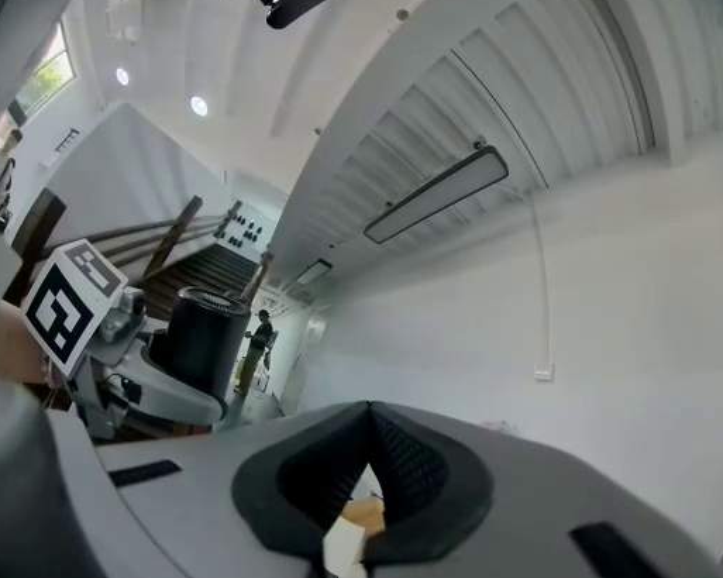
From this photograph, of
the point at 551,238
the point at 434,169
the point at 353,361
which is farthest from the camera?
the point at 353,361

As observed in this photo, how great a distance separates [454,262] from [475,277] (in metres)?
0.296

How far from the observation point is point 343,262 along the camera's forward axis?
10.898 feet

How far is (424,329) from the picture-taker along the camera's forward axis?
1.661 meters

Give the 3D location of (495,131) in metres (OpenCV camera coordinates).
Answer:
(0.829, -1.011, 1.032)

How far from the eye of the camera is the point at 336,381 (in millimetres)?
2467

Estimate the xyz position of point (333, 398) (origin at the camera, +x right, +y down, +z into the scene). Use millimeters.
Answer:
(-346, 1291, 2338)

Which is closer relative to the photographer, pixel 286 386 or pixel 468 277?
pixel 468 277

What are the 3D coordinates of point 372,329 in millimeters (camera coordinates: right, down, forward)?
(123, 448, 2338)

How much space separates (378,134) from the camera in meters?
1.348

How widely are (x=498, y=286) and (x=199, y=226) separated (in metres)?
4.843

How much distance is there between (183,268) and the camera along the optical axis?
335.6 centimetres

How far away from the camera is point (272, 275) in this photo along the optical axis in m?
4.883

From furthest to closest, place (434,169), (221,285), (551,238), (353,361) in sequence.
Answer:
(221,285)
(353,361)
(434,169)
(551,238)

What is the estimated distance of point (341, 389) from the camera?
227.9 cm

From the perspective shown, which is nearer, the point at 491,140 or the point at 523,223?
the point at 491,140

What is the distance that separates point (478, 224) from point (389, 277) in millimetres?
1198

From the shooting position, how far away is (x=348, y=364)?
94.81 inches

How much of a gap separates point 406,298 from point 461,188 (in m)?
1.188

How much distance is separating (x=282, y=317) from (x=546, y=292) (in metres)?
5.721

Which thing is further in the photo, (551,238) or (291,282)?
(291,282)

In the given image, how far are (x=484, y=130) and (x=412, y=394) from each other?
1877mm

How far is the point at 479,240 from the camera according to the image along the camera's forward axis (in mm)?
1566
